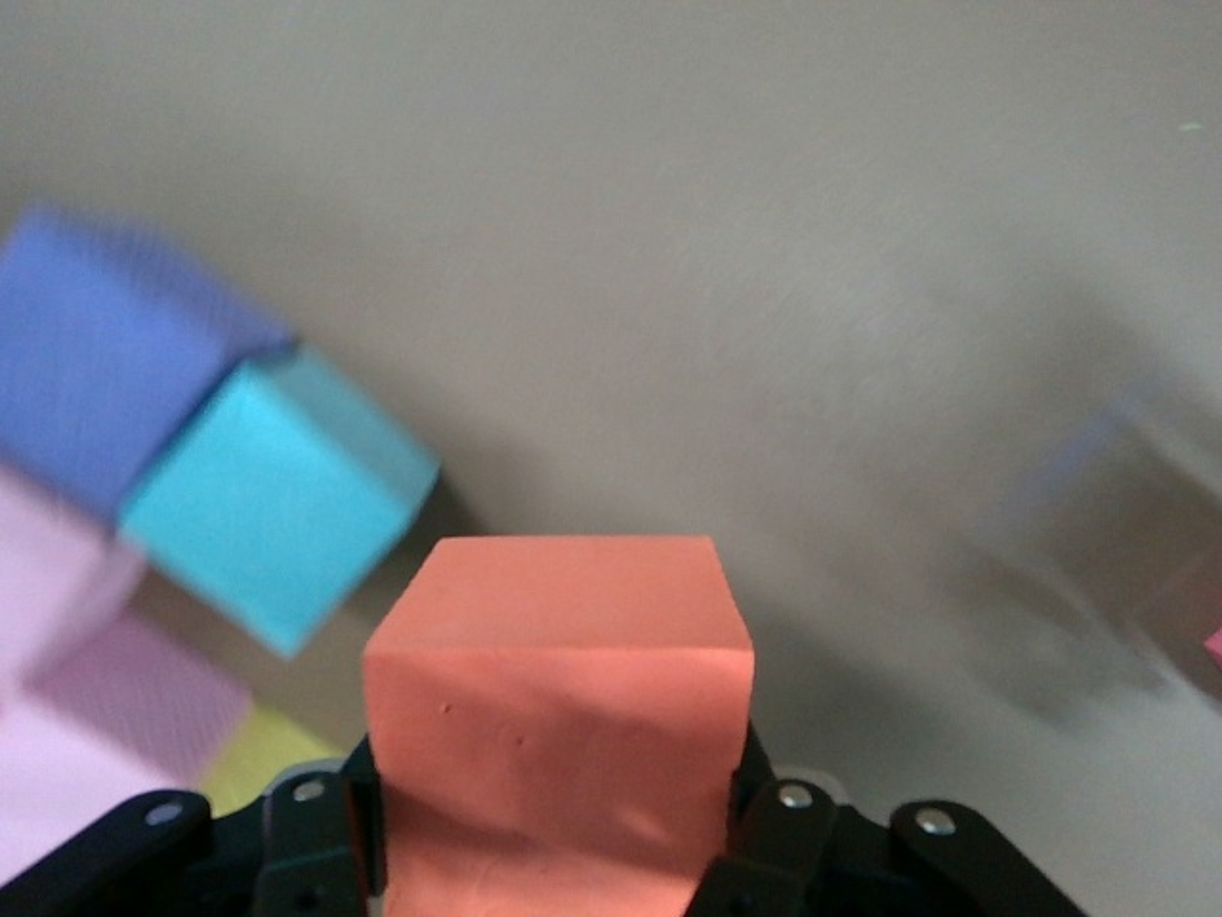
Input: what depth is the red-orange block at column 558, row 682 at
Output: ~11.5 cm
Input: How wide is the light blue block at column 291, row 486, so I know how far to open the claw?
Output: ~6.3 cm
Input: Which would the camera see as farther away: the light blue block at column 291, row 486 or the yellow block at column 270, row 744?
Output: the yellow block
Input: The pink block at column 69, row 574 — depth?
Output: ~21.0 cm
